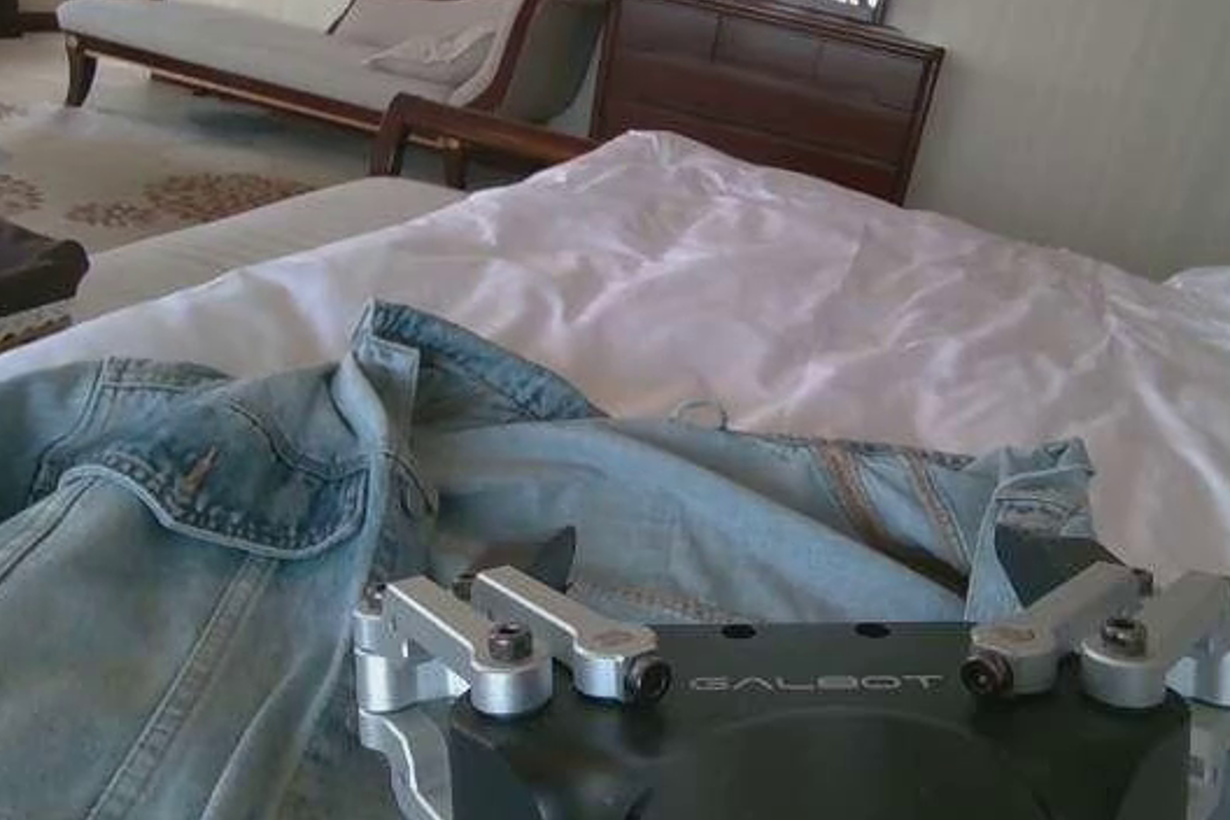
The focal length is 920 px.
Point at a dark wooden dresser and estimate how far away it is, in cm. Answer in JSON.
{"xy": [776, 87], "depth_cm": 312.2}
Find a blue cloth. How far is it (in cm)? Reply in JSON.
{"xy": [192, 520], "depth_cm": 39.4}
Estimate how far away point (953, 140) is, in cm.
353.2
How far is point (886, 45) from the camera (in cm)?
302.7
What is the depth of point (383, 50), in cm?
352.4
